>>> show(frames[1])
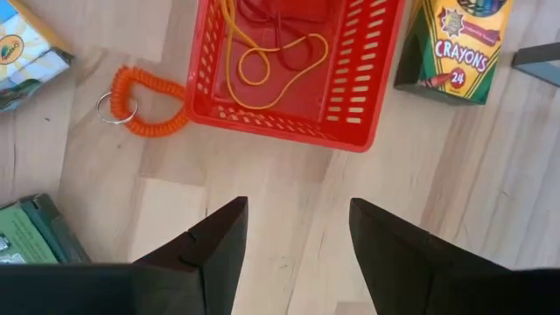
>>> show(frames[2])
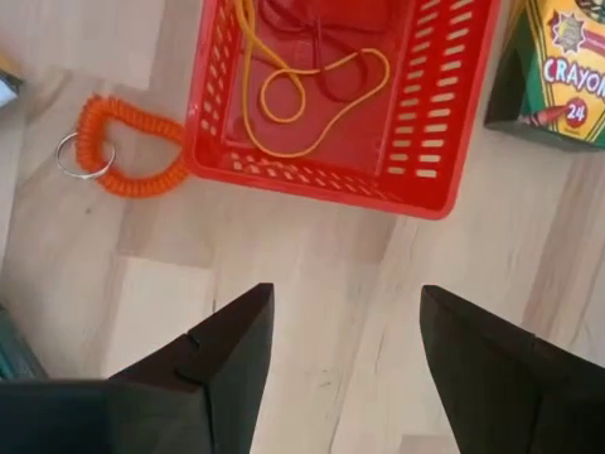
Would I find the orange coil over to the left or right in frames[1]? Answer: left
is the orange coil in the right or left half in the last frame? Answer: left
